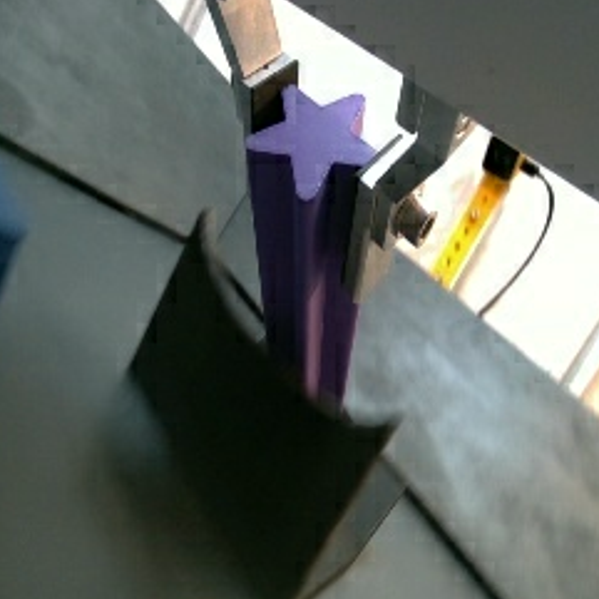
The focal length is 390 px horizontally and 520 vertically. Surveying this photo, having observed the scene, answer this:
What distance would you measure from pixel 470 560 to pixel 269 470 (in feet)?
0.79

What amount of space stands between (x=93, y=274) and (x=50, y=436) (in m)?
0.13

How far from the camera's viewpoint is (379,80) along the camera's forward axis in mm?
659

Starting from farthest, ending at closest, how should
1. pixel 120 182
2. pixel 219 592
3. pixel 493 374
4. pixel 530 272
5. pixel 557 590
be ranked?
pixel 530 272, pixel 493 374, pixel 120 182, pixel 557 590, pixel 219 592

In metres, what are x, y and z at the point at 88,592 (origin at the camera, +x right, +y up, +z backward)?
(-0.060, -0.062, -0.106)

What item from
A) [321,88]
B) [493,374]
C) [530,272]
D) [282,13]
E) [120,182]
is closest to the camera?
[120,182]

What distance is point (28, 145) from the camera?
1.012ft

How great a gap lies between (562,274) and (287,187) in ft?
1.68

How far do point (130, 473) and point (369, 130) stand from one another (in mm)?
581

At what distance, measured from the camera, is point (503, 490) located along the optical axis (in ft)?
1.11

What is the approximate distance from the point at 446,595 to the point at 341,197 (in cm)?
23.1

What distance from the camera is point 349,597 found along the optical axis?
183 millimetres

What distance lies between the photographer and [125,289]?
266 millimetres

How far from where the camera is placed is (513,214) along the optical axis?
21.69 inches

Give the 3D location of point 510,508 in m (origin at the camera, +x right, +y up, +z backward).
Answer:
(0.179, -0.133, -0.330)

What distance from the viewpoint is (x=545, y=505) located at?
0.33m

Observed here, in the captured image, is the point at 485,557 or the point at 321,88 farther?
the point at 321,88

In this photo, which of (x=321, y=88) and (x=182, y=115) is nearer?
(x=182, y=115)

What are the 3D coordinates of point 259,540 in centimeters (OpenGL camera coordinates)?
(-1.5, -7.0, -14.9)

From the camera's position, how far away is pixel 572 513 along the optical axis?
331mm

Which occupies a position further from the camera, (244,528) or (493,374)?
(493,374)

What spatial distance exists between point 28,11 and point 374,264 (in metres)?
0.36

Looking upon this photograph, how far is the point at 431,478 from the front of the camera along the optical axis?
13.43 inches
